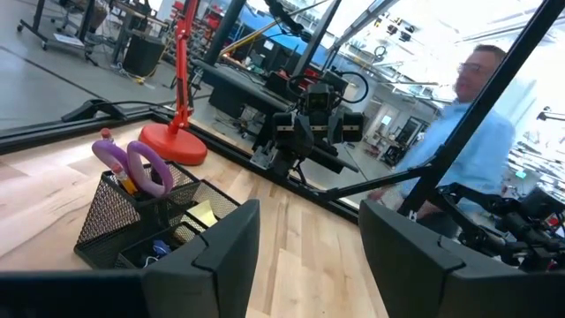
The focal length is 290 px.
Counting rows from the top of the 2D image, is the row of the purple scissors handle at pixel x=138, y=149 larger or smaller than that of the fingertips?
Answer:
The row number is smaller for the purple scissors handle at pixel x=138, y=149.
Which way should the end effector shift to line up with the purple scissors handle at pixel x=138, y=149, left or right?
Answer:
For the purple scissors handle at pixel x=138, y=149, it's left.
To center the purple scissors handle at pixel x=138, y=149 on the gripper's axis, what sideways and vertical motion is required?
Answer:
To center the purple scissors handle at pixel x=138, y=149 on the tool axis, the gripper moves 5.5 in left and 0.8 in down.
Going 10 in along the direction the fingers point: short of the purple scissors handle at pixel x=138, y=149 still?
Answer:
no
